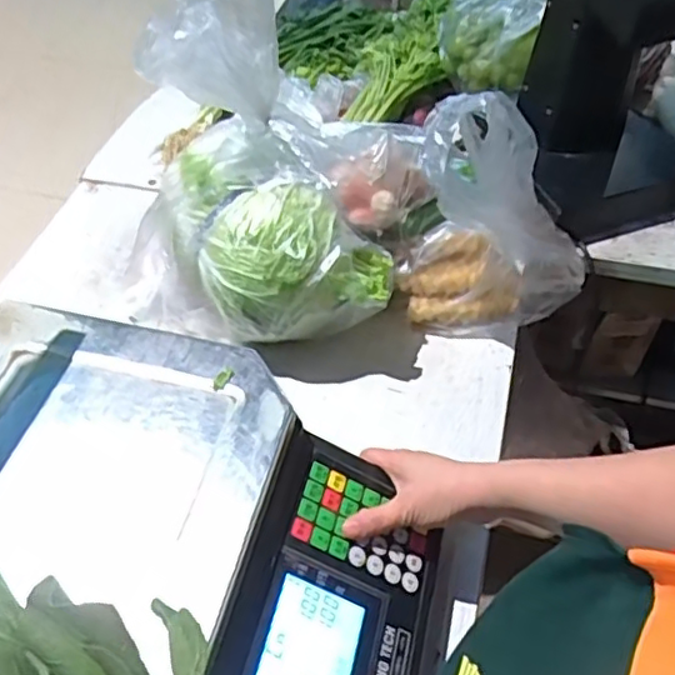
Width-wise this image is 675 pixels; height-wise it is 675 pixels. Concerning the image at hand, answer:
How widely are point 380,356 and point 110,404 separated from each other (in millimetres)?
304

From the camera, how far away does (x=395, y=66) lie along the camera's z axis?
3.171 ft

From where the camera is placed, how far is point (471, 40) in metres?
0.924

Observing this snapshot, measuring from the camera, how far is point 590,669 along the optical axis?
25.3cm

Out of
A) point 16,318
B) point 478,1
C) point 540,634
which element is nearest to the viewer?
point 540,634

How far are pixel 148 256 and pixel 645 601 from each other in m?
0.650

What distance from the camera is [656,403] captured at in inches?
45.88

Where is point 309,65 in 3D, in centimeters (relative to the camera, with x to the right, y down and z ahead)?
(-4.3, -41.4, 106.9)

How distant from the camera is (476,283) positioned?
78.5cm

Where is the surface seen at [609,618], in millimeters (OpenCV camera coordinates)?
(100, 103, 259)

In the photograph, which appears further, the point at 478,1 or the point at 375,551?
the point at 478,1

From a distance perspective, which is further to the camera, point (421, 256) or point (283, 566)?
point (421, 256)

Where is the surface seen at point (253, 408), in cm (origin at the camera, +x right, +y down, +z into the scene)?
(-6.6, 5.5, 55.3)

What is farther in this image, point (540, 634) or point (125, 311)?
point (125, 311)

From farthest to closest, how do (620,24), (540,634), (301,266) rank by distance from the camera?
1. (620,24)
2. (301,266)
3. (540,634)

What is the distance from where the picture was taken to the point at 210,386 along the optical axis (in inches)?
22.10

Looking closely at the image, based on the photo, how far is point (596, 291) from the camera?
923 mm

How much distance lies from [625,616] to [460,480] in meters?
0.286

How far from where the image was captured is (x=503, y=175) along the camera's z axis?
27.91 inches

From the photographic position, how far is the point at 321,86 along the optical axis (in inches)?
38.32

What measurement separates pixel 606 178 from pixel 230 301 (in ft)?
1.652

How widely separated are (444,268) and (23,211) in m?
1.484

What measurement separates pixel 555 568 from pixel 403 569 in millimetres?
284
